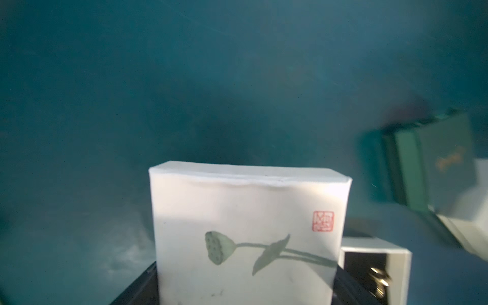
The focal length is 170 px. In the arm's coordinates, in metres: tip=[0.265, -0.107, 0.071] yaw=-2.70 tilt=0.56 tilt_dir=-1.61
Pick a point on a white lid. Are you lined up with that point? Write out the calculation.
White lid: pixel (248, 224)
Where the gripper would land: (241, 258)
Offset right in the image ≈ -0.005 m (as if seen from straight overhead; perspective puts the point's pixel right of the landing spot)
Offset up in the image ≈ 0.027 m
Image right, in the arm's axes = (cos(yaw), sin(yaw)) = (cos(-2.70), sin(-2.70)) = (-0.904, -0.427)
Image up, in the arm's axes = (-sin(yaw), cos(yaw)) = (0.427, -0.904)
Move = offset right · image right + offset up · image up = -0.005 · (-0.904, -0.427) + 0.027 · (0.427, -0.904) = (0.016, -0.022) m
New position = tip + move = (0.265, -0.107) + (0.016, -0.022) = (0.281, -0.129) m
Length of the move = √(0.016² + (-0.022)²) = 0.027 m
Lined up (within 0.02 m)? 0.027 ≥ 0.02, so no
